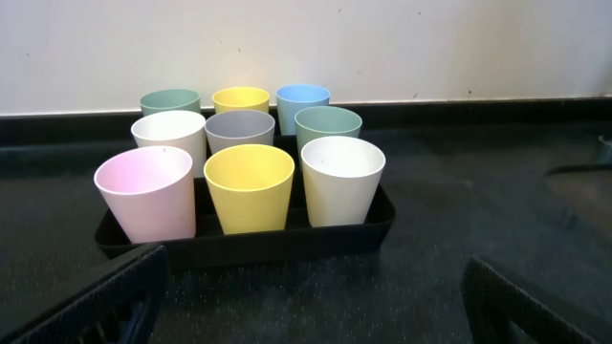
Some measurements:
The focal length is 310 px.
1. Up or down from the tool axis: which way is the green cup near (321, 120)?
down
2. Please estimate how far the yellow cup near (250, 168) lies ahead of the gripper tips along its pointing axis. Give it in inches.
7.6
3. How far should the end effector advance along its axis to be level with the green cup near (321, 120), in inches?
11.7
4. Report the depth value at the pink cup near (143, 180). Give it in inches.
11.0
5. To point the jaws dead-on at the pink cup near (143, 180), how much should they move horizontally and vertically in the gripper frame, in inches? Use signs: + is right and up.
[-6.0, -2.2]
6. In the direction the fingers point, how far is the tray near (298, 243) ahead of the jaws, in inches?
5.8
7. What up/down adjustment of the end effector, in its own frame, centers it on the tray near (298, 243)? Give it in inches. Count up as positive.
-4.2
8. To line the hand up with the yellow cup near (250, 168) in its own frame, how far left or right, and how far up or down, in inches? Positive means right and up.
[-2.4, -2.1]
